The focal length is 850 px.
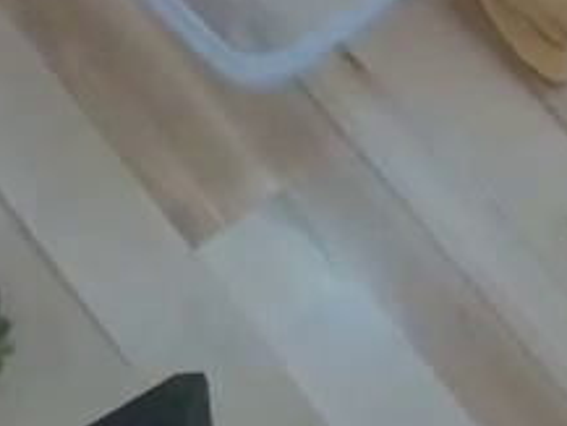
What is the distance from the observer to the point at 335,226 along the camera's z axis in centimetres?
33.9

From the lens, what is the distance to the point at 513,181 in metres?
0.35

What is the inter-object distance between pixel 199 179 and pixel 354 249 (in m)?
0.07

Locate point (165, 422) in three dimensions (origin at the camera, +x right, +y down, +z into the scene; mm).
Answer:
(-12, 22, 89)

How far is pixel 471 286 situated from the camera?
332 millimetres

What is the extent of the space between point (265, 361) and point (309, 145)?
3.58 inches

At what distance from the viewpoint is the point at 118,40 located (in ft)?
1.19

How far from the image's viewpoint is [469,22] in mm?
374

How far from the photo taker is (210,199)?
34.0 centimetres

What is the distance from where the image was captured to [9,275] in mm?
327

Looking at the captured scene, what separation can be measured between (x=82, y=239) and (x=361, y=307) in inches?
4.32

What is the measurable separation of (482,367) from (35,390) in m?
0.17

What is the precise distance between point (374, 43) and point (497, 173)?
0.08m

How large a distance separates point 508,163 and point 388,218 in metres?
0.06

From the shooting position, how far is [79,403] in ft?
1.02

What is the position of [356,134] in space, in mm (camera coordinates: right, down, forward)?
(31, -32, 353)

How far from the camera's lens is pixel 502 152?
1.157 feet

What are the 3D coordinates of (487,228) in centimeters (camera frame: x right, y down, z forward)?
(8.4, 0.7, 34.1)
